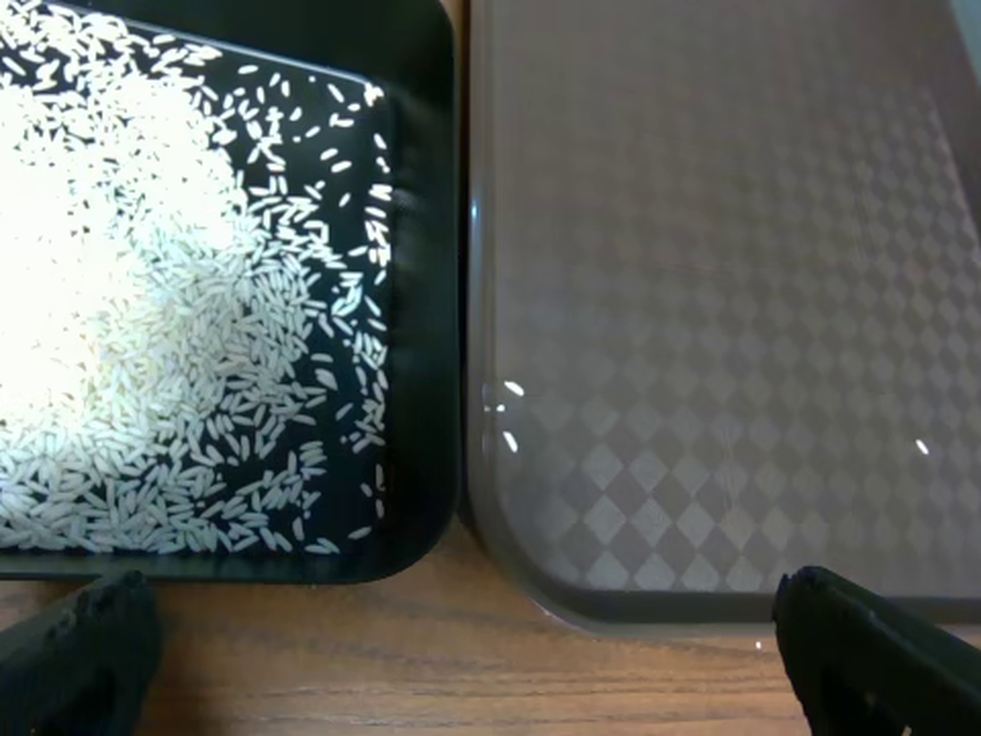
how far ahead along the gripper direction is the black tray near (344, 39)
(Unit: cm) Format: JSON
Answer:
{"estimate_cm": 18.8}
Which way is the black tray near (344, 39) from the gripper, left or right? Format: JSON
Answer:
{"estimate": "left"}
